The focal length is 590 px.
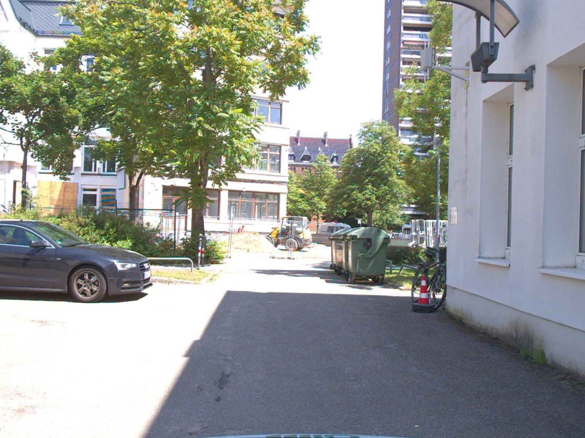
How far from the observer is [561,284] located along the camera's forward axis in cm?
649

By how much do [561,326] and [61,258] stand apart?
315 inches

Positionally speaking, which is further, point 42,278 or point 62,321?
point 42,278

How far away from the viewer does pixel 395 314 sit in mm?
10058

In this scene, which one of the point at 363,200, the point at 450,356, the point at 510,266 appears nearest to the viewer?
the point at 450,356

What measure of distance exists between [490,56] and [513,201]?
6.18ft

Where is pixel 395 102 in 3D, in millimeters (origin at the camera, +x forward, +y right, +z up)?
(23144, 4022, 4338)

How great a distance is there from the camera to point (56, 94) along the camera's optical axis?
20326 mm

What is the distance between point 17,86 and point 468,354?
57.7 ft

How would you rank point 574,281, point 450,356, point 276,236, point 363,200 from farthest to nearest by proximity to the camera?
point 363,200, point 276,236, point 450,356, point 574,281

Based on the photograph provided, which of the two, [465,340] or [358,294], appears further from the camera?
[358,294]

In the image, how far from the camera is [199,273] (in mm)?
16395

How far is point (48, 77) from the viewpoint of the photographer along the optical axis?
21.1 m

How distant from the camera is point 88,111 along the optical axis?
69.5ft

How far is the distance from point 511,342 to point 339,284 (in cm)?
755

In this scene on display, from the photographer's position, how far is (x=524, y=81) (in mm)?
7276

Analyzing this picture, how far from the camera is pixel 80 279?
10494 millimetres

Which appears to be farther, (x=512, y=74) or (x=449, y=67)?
(x=449, y=67)

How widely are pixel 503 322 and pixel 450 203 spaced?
2786 mm

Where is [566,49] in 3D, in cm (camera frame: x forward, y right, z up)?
(646, 297, 176)

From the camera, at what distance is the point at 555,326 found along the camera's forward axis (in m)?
6.59

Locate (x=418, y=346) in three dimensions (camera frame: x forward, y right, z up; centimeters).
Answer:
(733, 155, -151)

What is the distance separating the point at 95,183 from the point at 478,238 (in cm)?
4821
